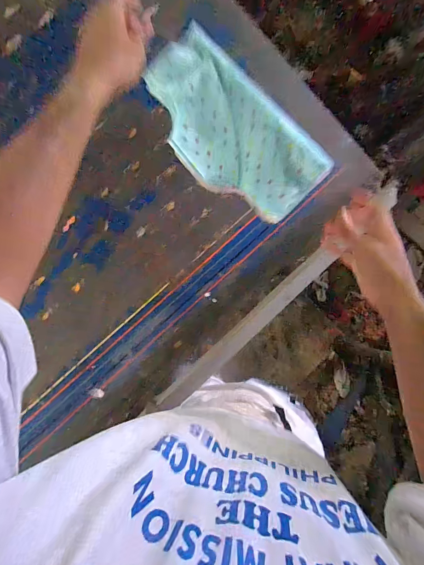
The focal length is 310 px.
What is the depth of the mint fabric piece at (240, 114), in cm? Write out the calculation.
Edges: (153, 57), (299, 203)
Real span ≈ 31.9 cm
Span in pixels = √((299 - 153)² + (203 - 57)²) = 206 px
Depth = focal length · real span / span in pixels = 310 · 31.9 / 206 = 48.0 cm
